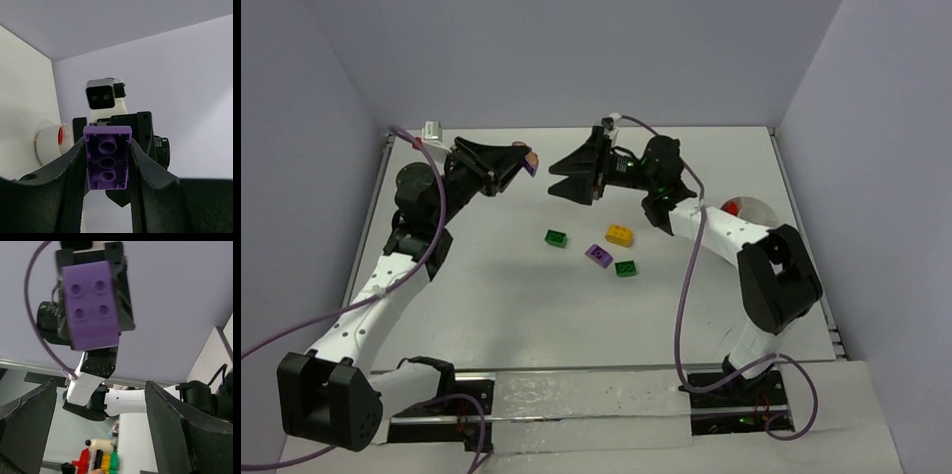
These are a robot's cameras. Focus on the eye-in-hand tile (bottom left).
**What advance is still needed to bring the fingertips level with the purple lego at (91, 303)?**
Around 35 millimeters.

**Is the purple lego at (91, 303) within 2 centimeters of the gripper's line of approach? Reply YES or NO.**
NO.

